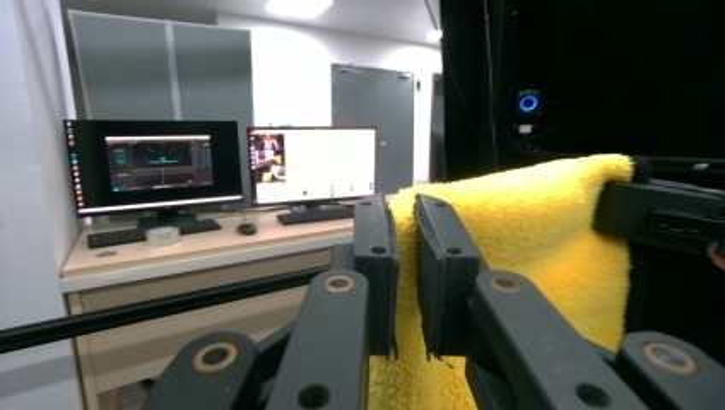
Input: Would you say point [240, 199] or point [354, 43] is farther from the camera? Answer in a sentence.
Output: My answer is point [354, 43].
Input: How far do you reckon point [240, 199] is from point [421, 76]? Tell me briefly.
Output: Around 3.80 m.
Input: Estimate the camera's range to point [672, 192]. Tell me briefly.
Output: Looks like 0.15 m.
Input: Checking: how far is point [421, 76] from my camera right now? Tell me briefly.
Output: Depth: 4.82 m.
Input: I'd like the distance from the camera to point [219, 113]. Tell me briefly.
Output: About 1.77 m.
Input: Please report the distance between the lens and point [149, 164]. Answer in a sentence.
Output: It's about 1.47 m away.
